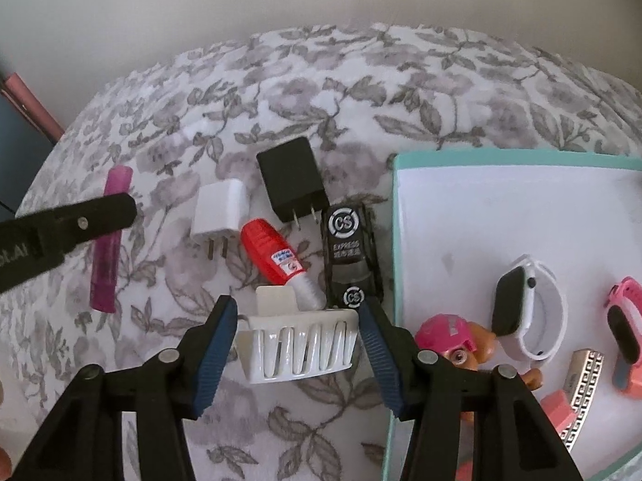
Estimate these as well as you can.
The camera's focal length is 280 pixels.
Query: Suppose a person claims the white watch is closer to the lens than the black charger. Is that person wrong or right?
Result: Right.
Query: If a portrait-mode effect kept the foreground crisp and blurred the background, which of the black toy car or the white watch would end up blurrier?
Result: The black toy car.
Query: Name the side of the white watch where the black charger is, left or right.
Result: Left.
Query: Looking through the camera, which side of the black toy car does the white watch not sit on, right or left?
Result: Left.
